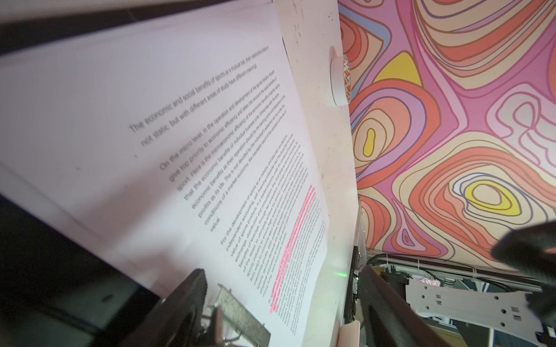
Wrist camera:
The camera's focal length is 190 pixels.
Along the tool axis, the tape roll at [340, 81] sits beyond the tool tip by 348 mm.
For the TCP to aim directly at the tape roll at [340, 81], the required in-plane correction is 126 mm to the right and 64 mm up.
